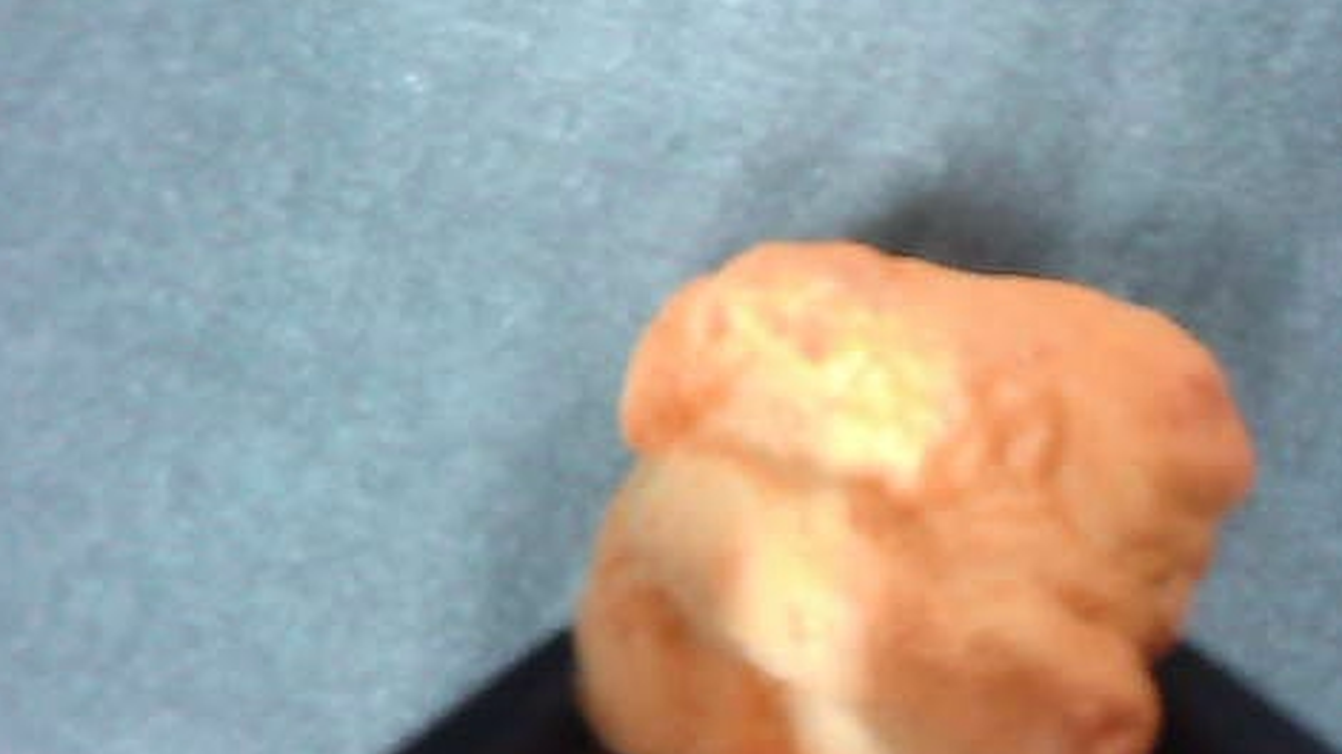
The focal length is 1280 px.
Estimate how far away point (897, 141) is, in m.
0.145
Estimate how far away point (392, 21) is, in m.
0.149
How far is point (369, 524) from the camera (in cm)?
14.4
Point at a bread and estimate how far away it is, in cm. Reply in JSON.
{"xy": [906, 526], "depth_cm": 9.3}
